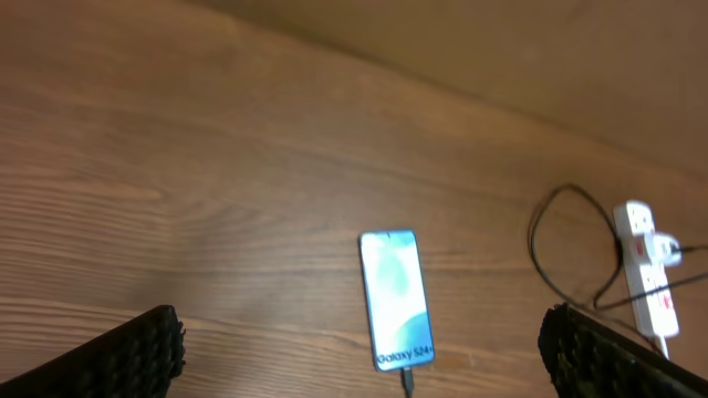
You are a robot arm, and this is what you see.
The phone @ column 399, row 320, relative to the gripper: left side or right side?
a: right
b: left
Answer: a: right
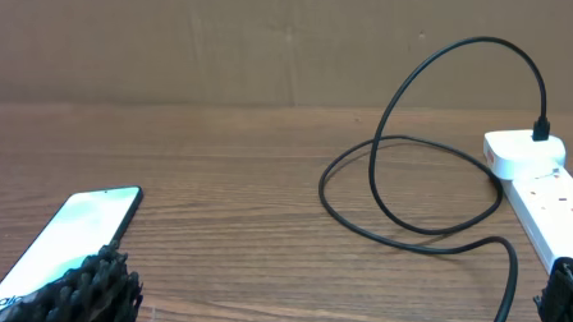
The white power strip @ column 568, row 228, relative to the gripper: left side or right side?
a: left
b: right
Answer: b: right
